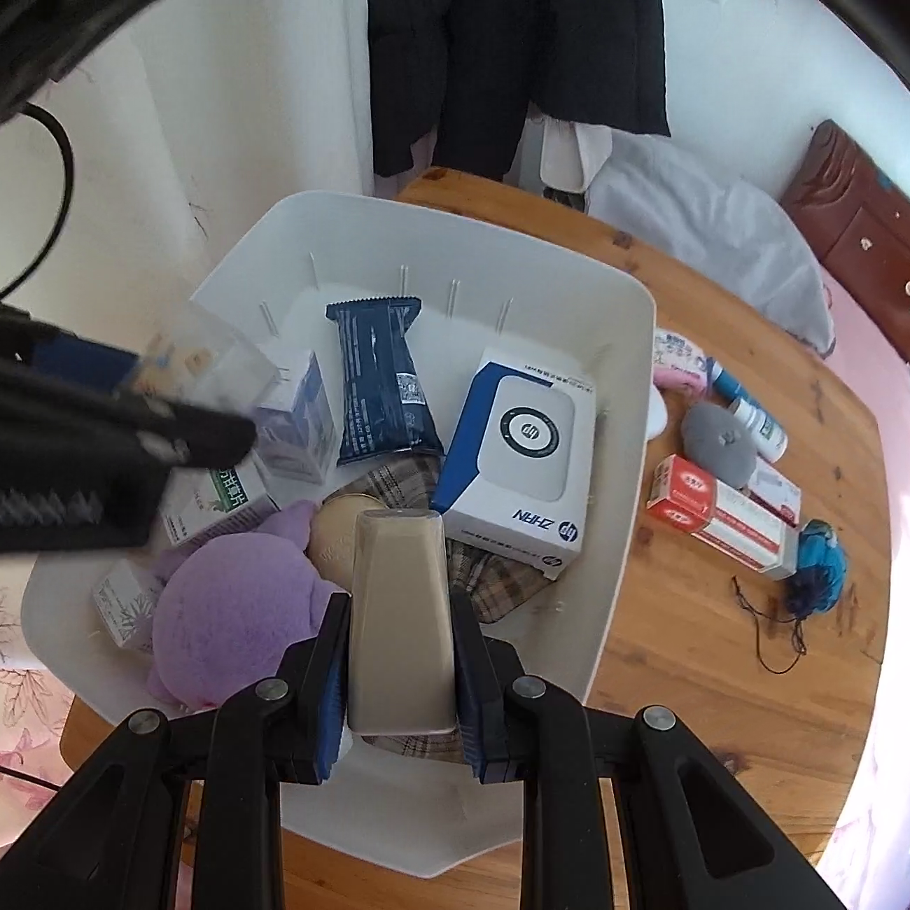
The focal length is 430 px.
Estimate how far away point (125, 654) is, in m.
0.186
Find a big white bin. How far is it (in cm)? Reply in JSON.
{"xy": [620, 393], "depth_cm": 21.7}
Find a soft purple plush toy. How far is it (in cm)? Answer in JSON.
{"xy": [235, 610], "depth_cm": 16.2}
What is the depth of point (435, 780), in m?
0.190
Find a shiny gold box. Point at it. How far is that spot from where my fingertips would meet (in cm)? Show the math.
Where the fingertips would meet: pixel (406, 609), depth ≈ 12.9 cm
Shiny gold box: pixel (401, 617), depth ≈ 9.7 cm
Forward = object depth − fingertip depth = 9.7 − 12.9 = -3.2 cm
Right of the fingertips ≈ -0.2 cm
Down from the fingertips ≈ -0.7 cm
Straight-line distance = √(forward² + right² + down²) = √((-3.2)² + (-0.2)² + (-0.7)²) = 3.3 cm
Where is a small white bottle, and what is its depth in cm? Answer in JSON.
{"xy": [760, 424], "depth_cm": 24.2}
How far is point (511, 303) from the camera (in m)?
0.249
